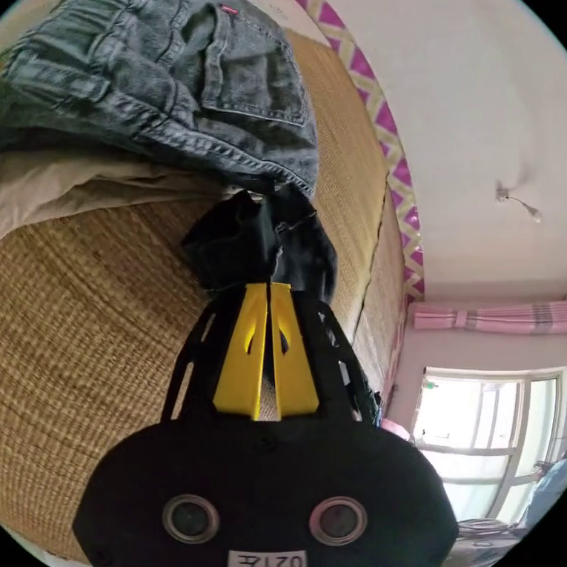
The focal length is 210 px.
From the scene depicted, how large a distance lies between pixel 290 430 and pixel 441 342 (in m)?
2.33

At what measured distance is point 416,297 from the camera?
2072 mm

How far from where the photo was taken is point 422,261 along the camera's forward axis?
5.700 ft

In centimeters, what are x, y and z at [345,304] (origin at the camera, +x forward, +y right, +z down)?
(54.1, 16.6, 5.5)

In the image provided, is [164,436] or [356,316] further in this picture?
[356,316]

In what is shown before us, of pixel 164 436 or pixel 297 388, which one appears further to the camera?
pixel 297 388

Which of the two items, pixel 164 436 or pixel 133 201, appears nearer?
pixel 164 436

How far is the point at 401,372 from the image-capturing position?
1720 millimetres

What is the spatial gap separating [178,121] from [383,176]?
4.551 ft

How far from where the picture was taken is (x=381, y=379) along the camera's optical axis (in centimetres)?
109.6

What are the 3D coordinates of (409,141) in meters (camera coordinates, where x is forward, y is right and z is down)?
(1.066, 0.865, -0.947)

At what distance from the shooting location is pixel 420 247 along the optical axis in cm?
164.8

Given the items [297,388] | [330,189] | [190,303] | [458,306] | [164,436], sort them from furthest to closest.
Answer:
1. [458,306]
2. [330,189]
3. [190,303]
4. [297,388]
5. [164,436]

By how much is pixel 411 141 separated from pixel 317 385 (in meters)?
1.65

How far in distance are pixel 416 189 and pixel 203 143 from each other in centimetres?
169.9

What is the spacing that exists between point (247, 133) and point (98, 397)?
27.5cm

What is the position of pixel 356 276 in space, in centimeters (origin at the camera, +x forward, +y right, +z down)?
(61.4, 22.1, -2.2)

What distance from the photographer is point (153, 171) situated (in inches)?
5.76

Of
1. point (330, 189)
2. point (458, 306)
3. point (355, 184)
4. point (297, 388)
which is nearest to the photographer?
point (297, 388)

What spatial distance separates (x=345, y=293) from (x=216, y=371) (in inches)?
19.99

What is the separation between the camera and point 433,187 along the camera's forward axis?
1.23 metres

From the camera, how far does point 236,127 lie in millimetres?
146

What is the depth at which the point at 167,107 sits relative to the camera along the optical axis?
3.27 inches
